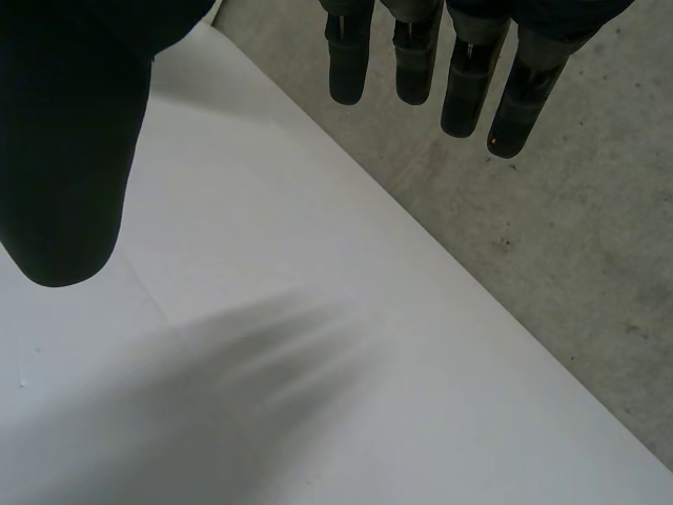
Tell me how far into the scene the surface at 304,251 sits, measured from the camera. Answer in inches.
roughly 15.7 inches
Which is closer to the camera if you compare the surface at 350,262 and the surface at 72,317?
the surface at 72,317
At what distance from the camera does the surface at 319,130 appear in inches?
roughly 30.8 inches
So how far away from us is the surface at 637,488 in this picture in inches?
roughly 18.5 inches
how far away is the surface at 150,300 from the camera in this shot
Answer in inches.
roughly 9.7 inches
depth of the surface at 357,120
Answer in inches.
roughly 30.3 inches
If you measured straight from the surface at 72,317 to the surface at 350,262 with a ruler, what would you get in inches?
roughly 11.1 inches
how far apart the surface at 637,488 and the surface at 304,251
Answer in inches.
roughly 18.5 inches
